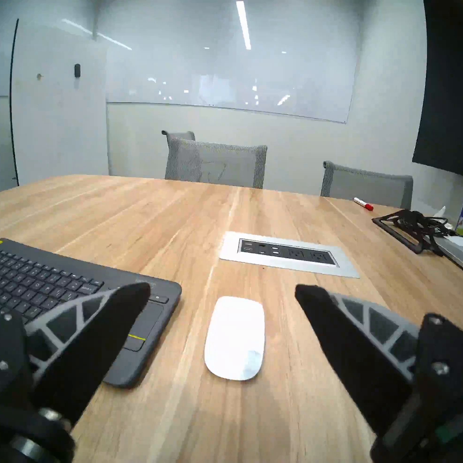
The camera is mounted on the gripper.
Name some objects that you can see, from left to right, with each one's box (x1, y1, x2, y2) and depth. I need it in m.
- whiteboard: [11, 19, 109, 185]; 1.822 m
- gray mesh chair: [165, 137, 267, 189]; 1.056 m
- white computer mouse: [204, 297, 265, 380]; 0.229 m
- gray mesh chair: [320, 161, 413, 209]; 0.981 m

